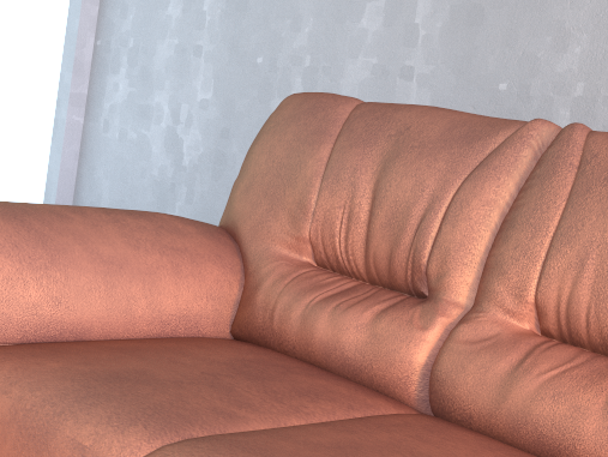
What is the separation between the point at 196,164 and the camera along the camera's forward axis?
406cm

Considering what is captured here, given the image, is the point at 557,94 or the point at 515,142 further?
the point at 557,94

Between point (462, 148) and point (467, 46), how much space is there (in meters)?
1.26

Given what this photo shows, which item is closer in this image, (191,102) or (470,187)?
(470,187)

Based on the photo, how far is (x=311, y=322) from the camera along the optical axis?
1.97 m

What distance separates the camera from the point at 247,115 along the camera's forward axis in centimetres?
386

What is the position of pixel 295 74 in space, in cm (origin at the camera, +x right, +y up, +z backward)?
(-3, 53, -369)

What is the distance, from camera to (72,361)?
172cm

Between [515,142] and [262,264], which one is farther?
[262,264]

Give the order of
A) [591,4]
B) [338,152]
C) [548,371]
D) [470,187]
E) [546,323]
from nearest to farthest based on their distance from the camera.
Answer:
[548,371]
[546,323]
[470,187]
[338,152]
[591,4]

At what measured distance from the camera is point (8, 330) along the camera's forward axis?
6.01 ft

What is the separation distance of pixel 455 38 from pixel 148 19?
1.57 metres

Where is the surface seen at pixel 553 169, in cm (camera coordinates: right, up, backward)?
(42, 10, -185)

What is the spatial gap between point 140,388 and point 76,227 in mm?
509

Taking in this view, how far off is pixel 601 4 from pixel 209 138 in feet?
5.33

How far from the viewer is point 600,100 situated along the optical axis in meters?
2.87

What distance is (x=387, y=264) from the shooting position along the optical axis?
2.02 metres

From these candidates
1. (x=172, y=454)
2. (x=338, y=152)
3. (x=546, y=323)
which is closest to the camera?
(x=172, y=454)

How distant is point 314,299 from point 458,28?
1.47 meters

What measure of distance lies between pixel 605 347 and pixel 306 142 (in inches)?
31.1

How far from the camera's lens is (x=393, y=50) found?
338 cm

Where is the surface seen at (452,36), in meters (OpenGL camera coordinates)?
(0.44, 0.57, -3.22)

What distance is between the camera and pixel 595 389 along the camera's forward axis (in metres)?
1.60
